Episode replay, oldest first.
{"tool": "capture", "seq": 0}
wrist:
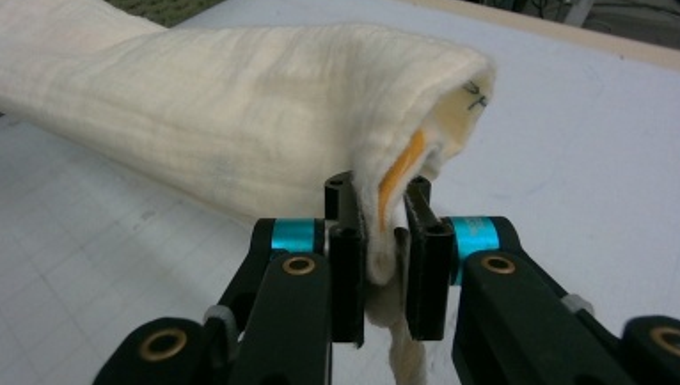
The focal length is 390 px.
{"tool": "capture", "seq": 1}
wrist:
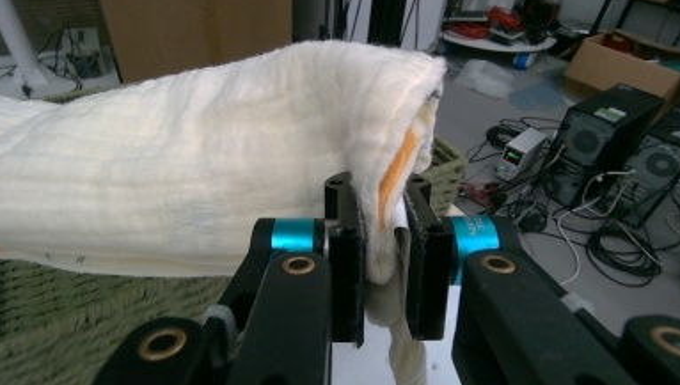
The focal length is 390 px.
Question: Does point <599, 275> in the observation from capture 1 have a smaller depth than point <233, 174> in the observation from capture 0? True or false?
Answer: false

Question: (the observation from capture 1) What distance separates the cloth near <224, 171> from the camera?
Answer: 13.9 cm

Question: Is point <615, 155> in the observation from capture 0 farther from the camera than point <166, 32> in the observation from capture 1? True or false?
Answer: false

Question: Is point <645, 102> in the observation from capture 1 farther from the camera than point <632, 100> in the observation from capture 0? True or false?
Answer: true

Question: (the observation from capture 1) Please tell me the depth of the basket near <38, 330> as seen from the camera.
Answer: 16.9 cm

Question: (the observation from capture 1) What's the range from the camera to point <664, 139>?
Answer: 123.6 cm

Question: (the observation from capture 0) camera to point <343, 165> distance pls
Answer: 12.3 cm

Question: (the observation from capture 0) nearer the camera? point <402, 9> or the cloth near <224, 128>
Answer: the cloth near <224, 128>

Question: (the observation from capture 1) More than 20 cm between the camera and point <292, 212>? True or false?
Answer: false

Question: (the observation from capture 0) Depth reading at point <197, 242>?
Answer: 22.7 cm

